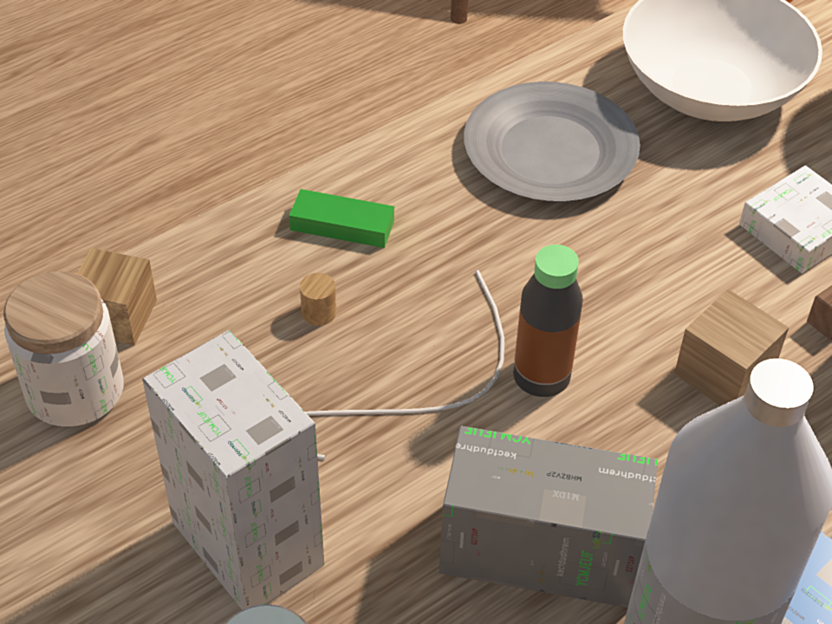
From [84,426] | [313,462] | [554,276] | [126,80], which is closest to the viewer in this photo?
[313,462]

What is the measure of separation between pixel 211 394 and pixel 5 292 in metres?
1.20

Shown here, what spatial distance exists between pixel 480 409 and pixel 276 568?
0.21 m

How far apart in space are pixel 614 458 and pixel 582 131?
418 millimetres

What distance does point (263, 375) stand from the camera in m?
0.87

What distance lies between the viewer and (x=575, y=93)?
128.1 cm

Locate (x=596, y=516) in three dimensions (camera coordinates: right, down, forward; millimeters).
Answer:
(115, 130, 904)

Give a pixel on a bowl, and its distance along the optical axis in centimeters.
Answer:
[722,55], 133.3 centimeters

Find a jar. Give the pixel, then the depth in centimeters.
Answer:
(63, 348), 98.2 centimeters

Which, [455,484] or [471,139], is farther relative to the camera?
[471,139]

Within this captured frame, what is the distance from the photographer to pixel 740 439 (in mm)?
708

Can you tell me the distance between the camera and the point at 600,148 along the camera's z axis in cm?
124.8

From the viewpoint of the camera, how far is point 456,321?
1.12 meters

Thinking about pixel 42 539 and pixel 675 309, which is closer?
pixel 42 539

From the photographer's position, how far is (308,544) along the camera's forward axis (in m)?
0.94

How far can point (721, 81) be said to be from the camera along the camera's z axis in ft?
4.30

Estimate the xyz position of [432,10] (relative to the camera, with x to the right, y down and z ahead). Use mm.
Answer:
(28, -507, 2396)

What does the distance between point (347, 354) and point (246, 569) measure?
0.776 feet

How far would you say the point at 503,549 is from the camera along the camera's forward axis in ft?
3.06
